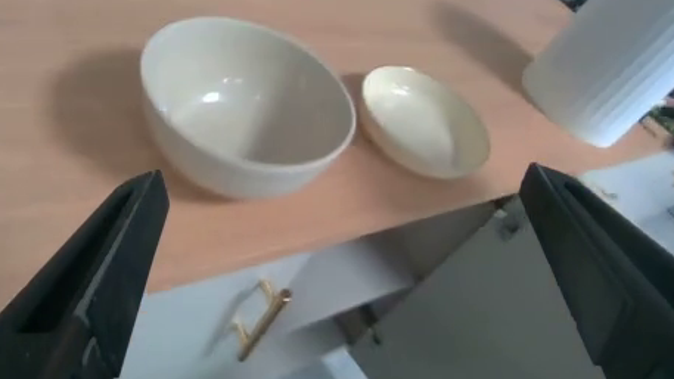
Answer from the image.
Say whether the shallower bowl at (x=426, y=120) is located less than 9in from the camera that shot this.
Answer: Nope
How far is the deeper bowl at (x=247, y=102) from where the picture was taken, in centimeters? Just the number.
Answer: 36.2
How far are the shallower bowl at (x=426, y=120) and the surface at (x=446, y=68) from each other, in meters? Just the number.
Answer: 0.120
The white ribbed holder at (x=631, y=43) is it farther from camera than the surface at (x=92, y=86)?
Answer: Yep
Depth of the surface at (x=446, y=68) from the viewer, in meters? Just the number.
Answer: 0.565
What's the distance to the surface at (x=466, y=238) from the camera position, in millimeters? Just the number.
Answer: 792
